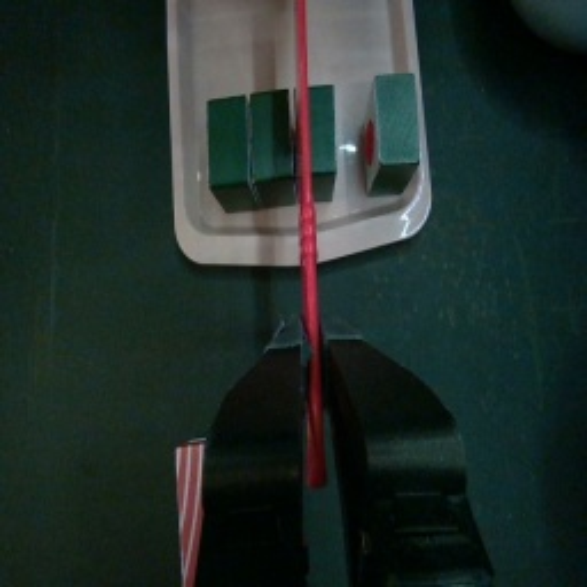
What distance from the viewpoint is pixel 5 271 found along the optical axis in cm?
23.0

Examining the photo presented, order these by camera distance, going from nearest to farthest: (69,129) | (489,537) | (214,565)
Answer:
(214,565) < (489,537) < (69,129)

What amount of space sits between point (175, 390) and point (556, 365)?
225 mm

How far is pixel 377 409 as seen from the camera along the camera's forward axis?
3.16 inches

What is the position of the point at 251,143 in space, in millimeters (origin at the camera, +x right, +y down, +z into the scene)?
(-23, -59, 192)

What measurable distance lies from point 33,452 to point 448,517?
24.1cm

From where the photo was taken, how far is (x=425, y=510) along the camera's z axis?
7.1cm

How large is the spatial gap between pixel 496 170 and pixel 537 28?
0.06 meters

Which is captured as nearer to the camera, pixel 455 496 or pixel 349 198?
pixel 455 496

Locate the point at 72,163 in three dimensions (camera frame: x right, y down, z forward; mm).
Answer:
(-148, -64, 237)

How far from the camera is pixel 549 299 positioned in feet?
0.70

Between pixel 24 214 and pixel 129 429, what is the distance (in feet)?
0.42

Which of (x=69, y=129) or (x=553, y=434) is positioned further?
(x=69, y=129)

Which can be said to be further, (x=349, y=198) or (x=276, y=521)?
(x=349, y=198)

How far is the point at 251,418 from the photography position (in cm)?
7.9

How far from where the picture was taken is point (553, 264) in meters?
0.21

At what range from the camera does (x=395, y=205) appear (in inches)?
8.52

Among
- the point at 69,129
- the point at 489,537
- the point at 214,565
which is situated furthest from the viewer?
the point at 69,129

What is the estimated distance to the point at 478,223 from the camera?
0.719 ft

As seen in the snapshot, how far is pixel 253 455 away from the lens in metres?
0.07

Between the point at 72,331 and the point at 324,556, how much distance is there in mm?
183

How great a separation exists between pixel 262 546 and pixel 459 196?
0.20 meters

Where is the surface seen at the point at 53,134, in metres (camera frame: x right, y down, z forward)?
(-0.163, -0.080, 0.241)
